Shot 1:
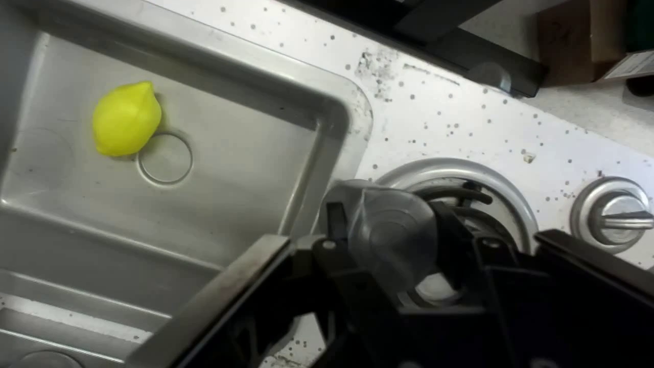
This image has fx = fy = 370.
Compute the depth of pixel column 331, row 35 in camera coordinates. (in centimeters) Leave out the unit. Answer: 22.4
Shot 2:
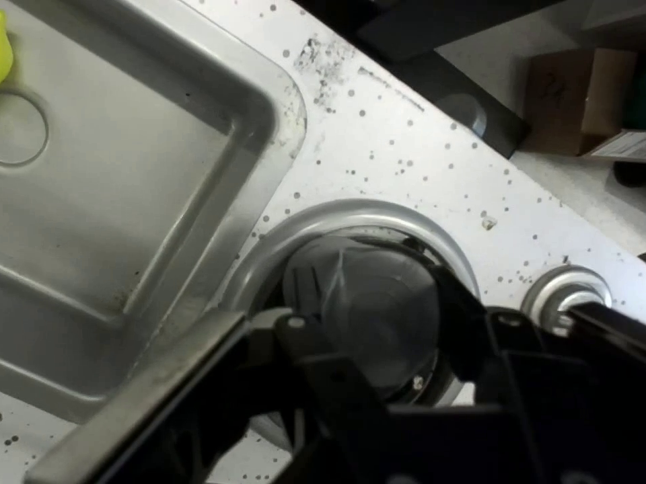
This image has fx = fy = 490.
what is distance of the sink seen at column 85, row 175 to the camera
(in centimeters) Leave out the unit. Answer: 27.1
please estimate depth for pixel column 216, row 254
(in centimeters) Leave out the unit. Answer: 23.0
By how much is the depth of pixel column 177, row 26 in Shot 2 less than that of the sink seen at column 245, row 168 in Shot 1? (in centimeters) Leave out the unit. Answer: 8.9
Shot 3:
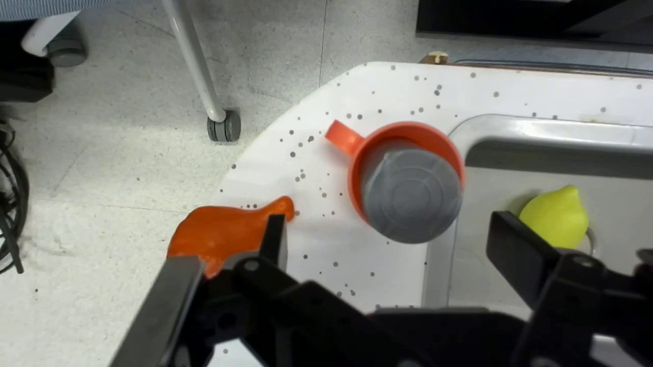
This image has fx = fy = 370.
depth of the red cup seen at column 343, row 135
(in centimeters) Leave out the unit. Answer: 19.1
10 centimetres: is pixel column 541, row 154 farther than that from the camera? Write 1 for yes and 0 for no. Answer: 1
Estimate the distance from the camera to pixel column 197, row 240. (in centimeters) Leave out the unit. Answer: 19.2
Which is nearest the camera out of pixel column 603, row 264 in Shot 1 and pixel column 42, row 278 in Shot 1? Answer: pixel column 603, row 264 in Shot 1
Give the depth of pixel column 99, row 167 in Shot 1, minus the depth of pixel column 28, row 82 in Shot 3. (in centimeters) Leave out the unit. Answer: -45.3
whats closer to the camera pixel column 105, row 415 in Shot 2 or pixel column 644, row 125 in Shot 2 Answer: pixel column 105, row 415 in Shot 2
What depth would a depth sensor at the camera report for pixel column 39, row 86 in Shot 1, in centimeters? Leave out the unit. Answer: 26.9
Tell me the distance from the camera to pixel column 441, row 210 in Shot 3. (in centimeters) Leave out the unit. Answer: 15.0
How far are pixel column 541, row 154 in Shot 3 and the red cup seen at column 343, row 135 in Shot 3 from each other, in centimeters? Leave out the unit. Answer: 14.4
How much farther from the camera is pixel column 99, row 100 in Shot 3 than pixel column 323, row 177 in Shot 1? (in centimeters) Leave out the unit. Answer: 53.5
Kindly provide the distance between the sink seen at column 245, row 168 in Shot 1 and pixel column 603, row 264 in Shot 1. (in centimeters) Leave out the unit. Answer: 24.3
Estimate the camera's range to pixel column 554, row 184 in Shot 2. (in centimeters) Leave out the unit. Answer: 105.5
